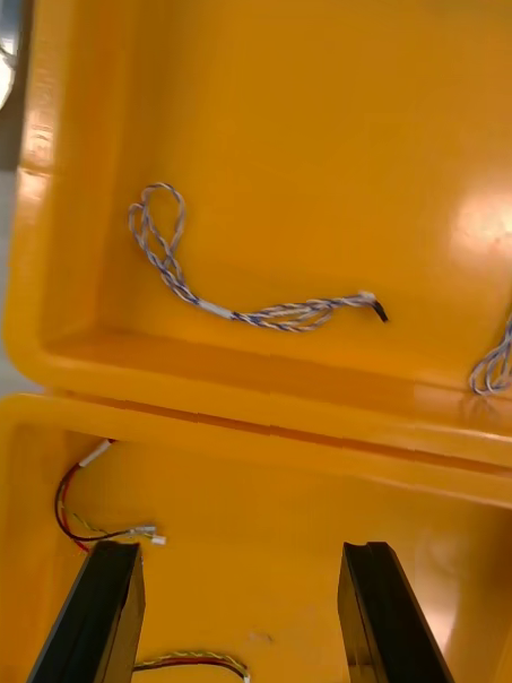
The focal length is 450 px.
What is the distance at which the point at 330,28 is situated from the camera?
0.236 meters

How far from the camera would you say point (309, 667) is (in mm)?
296

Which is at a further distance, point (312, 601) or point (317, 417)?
point (312, 601)

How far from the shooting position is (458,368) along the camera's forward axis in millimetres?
267

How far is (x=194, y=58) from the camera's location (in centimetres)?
23.7

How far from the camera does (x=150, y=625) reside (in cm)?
28.8

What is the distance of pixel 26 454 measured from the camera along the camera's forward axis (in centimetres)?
22.2

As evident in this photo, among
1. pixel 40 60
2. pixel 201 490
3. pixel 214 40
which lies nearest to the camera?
pixel 40 60

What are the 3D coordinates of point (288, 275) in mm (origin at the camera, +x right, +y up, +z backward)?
(19, 38, -256)

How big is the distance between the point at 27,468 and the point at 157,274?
12.4 centimetres

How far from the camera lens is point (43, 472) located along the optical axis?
0.822ft

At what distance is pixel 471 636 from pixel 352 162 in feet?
1.017

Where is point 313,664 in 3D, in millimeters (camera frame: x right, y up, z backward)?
(38, -214, -296)

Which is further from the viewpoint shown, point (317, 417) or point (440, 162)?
point (440, 162)

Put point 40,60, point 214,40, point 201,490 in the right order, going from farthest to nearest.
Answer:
point 201,490, point 214,40, point 40,60

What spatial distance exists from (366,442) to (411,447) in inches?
0.80

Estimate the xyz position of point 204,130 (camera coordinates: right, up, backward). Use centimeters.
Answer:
(-2.9, 11.6, -24.2)

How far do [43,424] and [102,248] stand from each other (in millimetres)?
102

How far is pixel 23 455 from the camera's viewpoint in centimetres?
21.7

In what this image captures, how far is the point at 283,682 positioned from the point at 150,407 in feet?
0.751

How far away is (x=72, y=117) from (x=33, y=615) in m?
0.287

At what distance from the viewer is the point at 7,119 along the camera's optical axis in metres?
0.241

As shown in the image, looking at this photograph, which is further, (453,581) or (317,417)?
(453,581)
